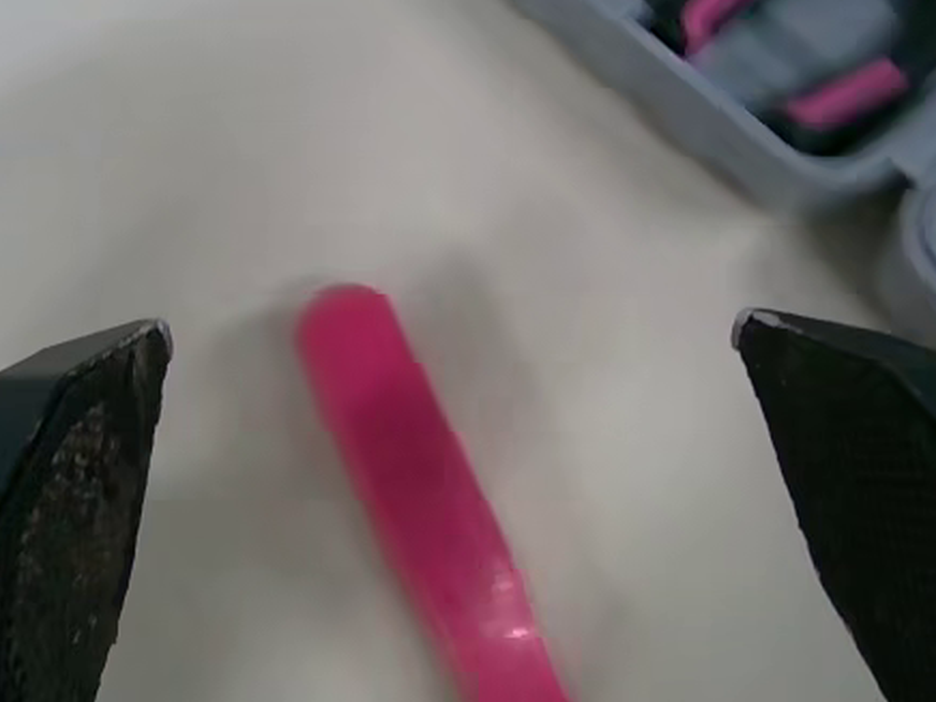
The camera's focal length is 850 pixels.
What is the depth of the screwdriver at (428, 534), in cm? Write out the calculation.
Real span: about 1.9 cm
Endpoints: (385, 555), (490, 506)
Span in the image = sqrt((490 - 385)^2 + (555 - 506)^2) = 116 px
Depth = focal length * real span / span in the image = 850 * 1.9 / 116 = 13.9 cm
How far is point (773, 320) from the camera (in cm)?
9.6
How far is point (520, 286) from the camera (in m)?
0.17
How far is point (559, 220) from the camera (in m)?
0.17
